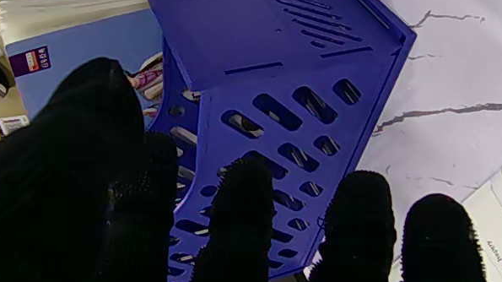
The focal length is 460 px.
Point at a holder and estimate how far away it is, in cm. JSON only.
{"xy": [272, 29], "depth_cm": 25.6}
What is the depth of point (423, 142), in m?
0.260
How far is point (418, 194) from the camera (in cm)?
27.3
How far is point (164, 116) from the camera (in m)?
0.347
